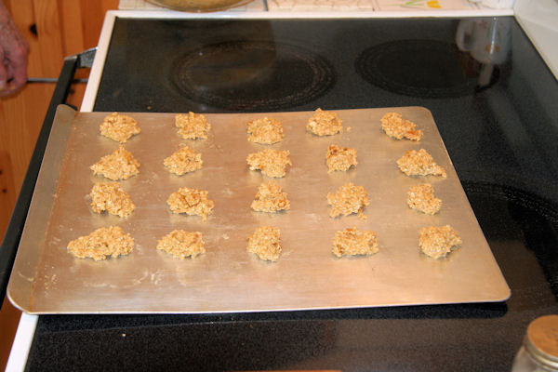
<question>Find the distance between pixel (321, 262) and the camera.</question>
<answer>Approximately 77.4 cm.</answer>
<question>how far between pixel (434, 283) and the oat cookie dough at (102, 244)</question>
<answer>My estimate is 29.0 cm.</answer>
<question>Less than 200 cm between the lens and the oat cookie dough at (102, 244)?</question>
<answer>yep</answer>
